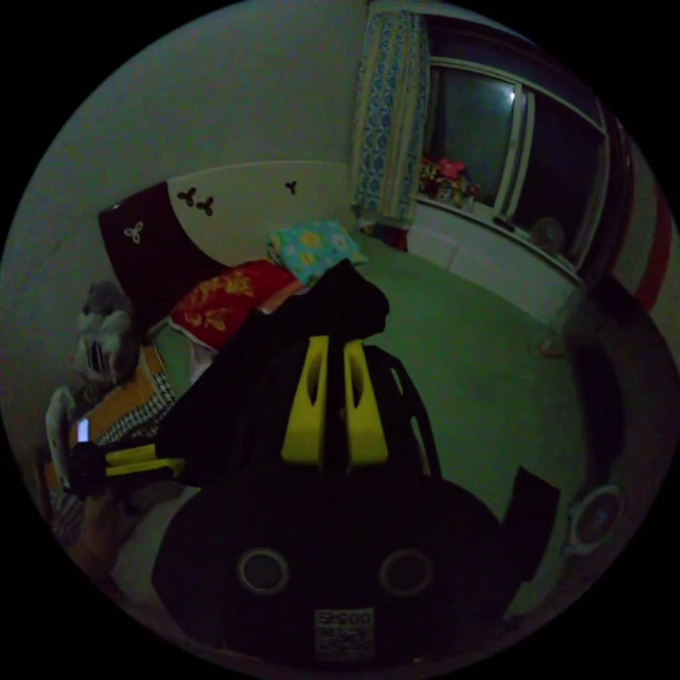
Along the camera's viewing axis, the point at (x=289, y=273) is 99 cm out.
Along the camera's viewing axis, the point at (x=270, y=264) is 101 cm out.
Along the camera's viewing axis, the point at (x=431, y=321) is 95 cm out.
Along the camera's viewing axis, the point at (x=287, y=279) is 96 cm out.
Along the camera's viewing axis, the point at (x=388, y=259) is 140 cm out.
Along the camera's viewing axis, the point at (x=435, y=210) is 124 cm out.
